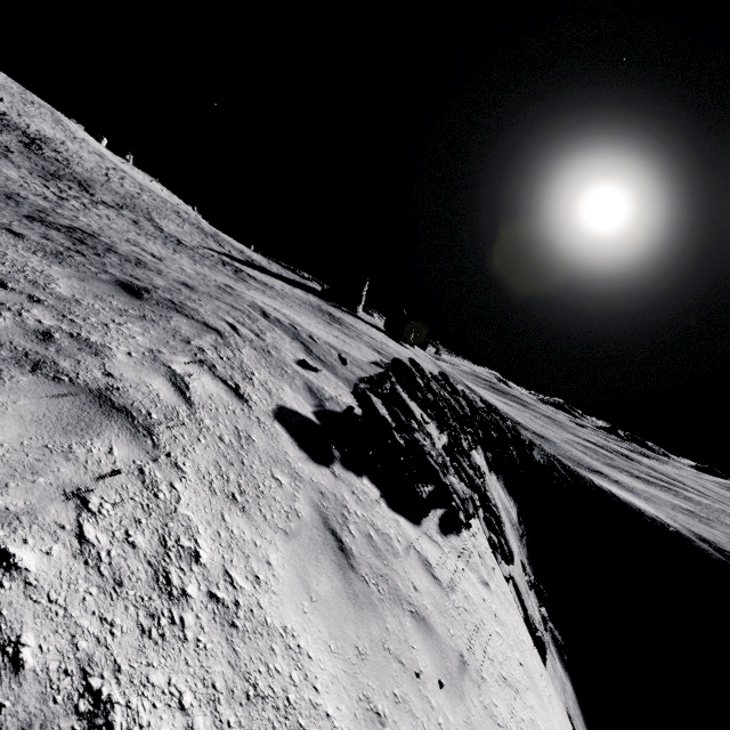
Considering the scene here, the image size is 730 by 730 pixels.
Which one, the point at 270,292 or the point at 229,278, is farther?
the point at 270,292

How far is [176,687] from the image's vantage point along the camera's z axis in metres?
1.81

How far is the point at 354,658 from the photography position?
10.4 feet

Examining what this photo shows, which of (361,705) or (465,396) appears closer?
(361,705)

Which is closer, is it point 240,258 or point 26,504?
point 26,504

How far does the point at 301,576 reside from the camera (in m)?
3.41

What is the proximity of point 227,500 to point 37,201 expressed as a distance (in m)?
18.7

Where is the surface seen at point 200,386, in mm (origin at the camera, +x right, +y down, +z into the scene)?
(-2013, 258, 4457)

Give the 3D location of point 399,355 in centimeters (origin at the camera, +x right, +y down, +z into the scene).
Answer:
(286, -80, 2998)

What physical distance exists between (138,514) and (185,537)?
14.6 inches

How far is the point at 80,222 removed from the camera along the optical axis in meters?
14.5

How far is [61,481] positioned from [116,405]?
1.05 metres

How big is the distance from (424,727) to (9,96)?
72346mm

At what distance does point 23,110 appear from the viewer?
147ft

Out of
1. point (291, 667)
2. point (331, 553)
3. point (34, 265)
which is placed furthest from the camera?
point (34, 265)

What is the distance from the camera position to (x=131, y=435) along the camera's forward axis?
2836 mm

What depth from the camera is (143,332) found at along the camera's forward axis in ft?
16.1

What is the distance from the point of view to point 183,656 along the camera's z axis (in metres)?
1.95

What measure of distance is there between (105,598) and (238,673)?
0.92m

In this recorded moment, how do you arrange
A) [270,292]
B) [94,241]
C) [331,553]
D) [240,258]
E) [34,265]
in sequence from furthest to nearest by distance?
[240,258], [270,292], [94,241], [34,265], [331,553]

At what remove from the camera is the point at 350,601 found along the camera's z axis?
365 cm

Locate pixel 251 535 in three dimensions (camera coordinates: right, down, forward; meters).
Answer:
(-1.00, 1.50, 3.22)

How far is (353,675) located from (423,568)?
251 cm
